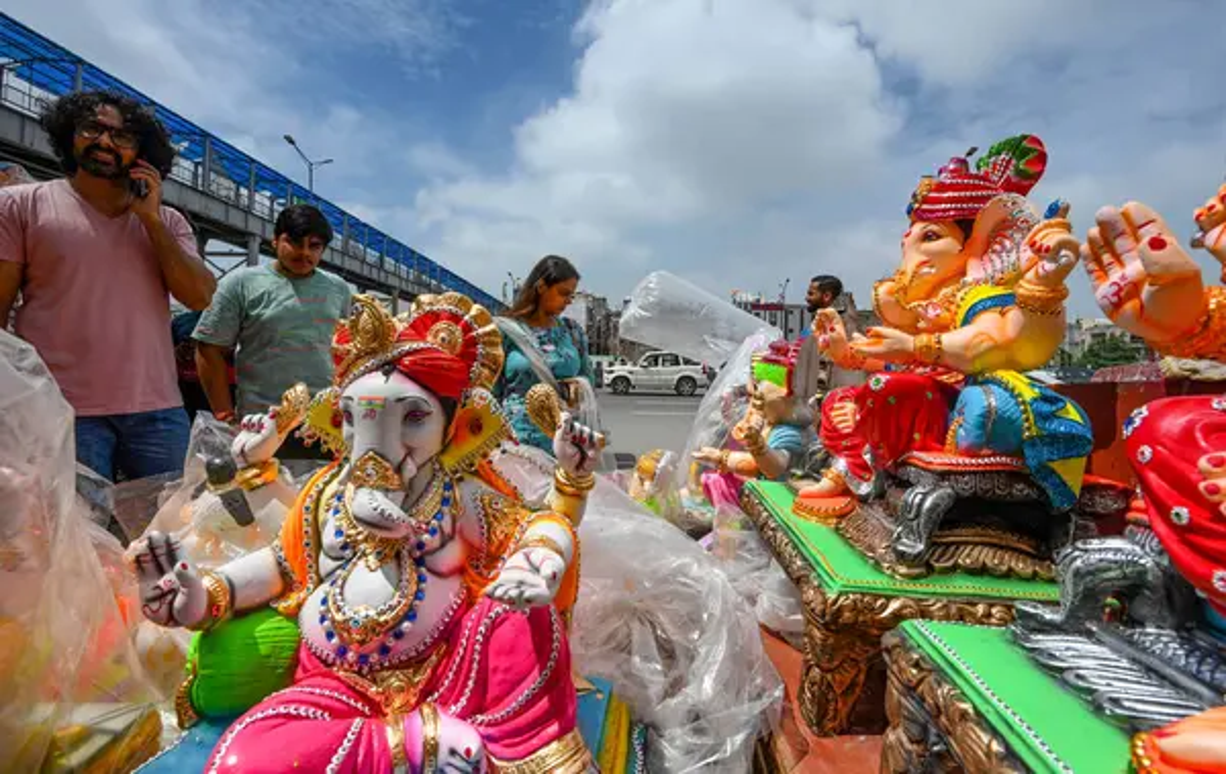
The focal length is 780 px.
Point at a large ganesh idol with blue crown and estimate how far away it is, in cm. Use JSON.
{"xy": [961, 389], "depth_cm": 125.3}
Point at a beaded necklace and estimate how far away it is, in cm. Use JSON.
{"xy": [379, 550], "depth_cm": 90.6}
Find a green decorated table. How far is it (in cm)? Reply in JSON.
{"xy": [865, 609], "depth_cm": 108.9}
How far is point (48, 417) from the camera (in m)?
0.971
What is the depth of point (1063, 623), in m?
0.860
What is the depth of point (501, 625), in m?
0.873
